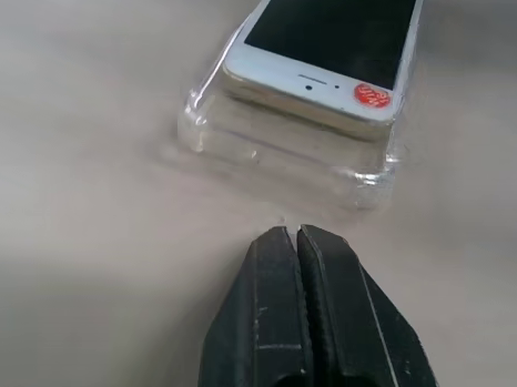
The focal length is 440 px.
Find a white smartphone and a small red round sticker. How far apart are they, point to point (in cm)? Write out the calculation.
White smartphone: pixel (325, 42), depth ≈ 13.5 cm
Small red round sticker: pixel (375, 98), depth ≈ 12.3 cm
Offset in the image plane ≈ 2.4 cm
Depth offset = 13.5 − 12.3 = 1.2 cm
Total distance = √(offset in the image plane² + depth offset²) = √(2.4² + 1.2²) = 2.7 cm
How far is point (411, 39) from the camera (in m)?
0.143
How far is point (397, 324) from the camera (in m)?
0.065
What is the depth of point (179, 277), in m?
0.097
